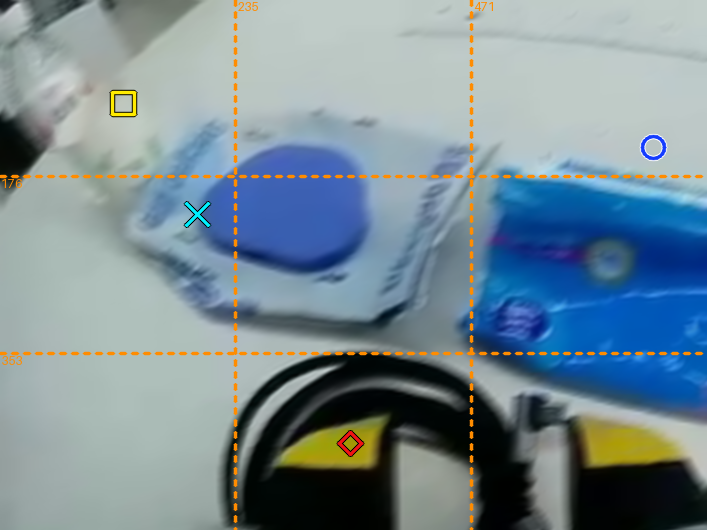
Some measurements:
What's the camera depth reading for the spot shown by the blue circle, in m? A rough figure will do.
Its depth is about 0.19m.

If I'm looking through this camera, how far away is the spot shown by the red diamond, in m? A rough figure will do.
Its depth is about 0.10m.

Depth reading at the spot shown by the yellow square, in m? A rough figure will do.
The depth is 0.25m.

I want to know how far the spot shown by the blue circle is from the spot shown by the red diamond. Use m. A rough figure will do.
Estimated: 0.21m.

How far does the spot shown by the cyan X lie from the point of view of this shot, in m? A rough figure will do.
It's roughly 0.27m from the lens.

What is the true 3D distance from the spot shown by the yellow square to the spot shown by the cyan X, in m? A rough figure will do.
0.09m or so.

